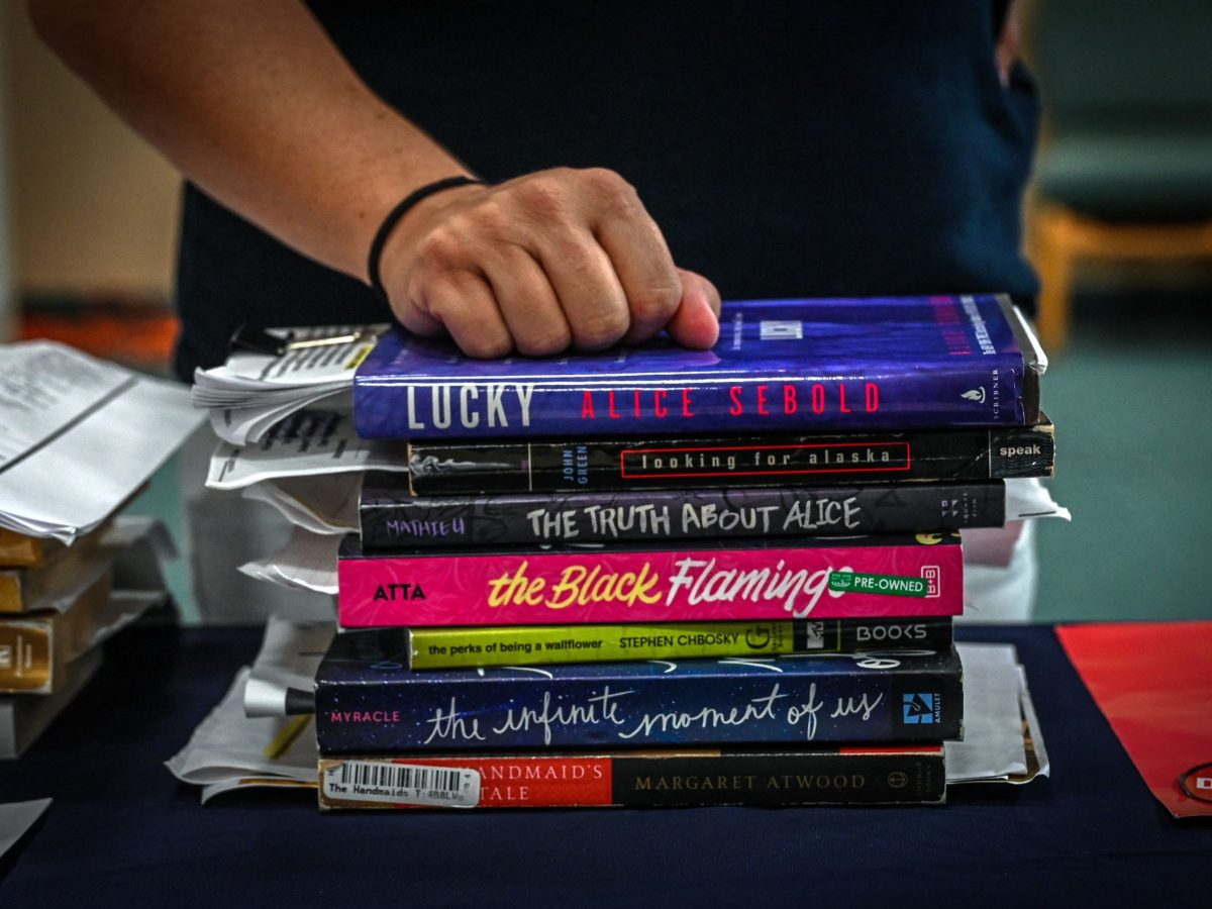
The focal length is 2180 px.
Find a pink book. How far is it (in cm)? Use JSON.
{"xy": [652, 582], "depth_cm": 71.5}
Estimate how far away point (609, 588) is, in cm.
71.6
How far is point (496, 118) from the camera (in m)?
0.969
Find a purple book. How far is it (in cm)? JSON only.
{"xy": [727, 376], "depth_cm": 70.0}
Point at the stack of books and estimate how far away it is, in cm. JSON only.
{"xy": [673, 562], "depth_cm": 71.4}
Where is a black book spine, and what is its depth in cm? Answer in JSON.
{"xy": [669, 511], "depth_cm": 71.2}
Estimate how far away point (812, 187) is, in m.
0.980
